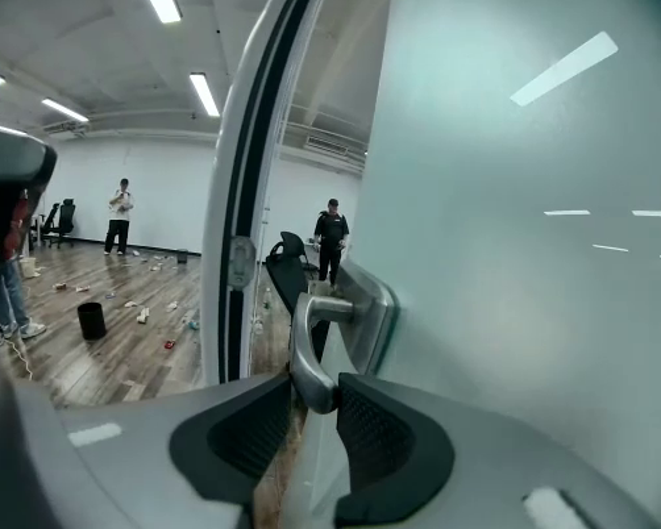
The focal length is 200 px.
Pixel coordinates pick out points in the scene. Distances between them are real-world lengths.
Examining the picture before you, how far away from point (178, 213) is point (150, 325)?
284.4cm

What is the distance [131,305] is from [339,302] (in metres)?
2.29

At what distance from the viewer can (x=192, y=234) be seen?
131.27 inches

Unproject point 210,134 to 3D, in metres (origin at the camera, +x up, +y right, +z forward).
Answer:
(2.620, -2.327, 3.180)

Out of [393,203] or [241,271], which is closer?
[393,203]

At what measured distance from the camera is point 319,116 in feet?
10.21

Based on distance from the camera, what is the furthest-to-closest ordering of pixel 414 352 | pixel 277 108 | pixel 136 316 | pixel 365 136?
pixel 365 136
pixel 136 316
pixel 277 108
pixel 414 352

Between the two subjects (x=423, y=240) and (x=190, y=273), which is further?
(x=190, y=273)

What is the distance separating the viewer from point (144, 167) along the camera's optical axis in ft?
9.21

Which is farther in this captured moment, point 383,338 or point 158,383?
point 158,383

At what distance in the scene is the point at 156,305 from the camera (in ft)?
4.99

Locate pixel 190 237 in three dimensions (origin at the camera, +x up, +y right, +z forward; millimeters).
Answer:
(558, -2701, 3323)

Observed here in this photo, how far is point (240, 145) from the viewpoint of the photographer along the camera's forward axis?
234 millimetres

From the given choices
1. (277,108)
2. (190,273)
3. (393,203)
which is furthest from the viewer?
(190,273)

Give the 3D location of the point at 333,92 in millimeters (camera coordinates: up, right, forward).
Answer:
(2641, 92, 2555)

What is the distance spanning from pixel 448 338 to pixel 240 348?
0.28 meters

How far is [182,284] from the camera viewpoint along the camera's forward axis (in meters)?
2.08

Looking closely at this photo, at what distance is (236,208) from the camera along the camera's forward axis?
9.79 inches

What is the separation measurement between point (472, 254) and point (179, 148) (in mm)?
4805

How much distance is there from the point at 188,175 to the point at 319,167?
8.795 ft

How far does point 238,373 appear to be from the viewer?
27.2 centimetres

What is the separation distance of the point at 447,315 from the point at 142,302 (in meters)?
2.41

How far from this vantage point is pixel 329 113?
303.1 centimetres
